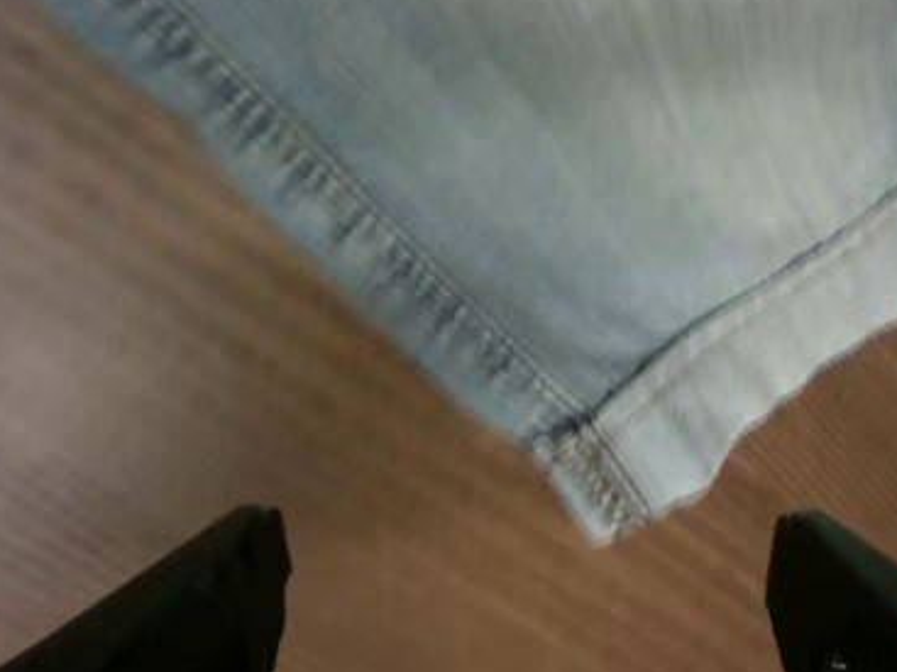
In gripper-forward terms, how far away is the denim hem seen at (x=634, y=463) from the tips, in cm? 10.3 cm
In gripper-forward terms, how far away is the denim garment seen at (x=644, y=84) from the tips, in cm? 11.3 cm
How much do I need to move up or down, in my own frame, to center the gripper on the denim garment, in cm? 3.2 cm up
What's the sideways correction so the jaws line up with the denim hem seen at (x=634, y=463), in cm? 2.9 cm to the right
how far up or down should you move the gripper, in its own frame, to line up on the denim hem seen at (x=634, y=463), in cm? 6.8 cm down
